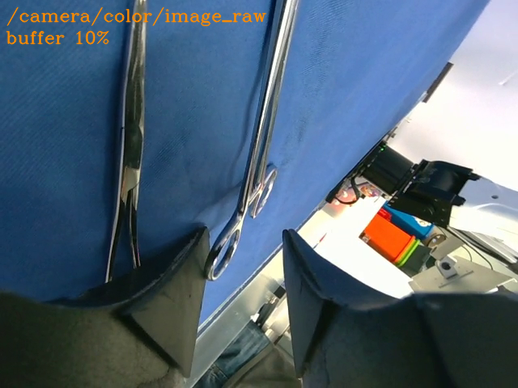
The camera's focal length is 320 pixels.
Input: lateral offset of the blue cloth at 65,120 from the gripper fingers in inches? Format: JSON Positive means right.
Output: {"right_in": -1.1}
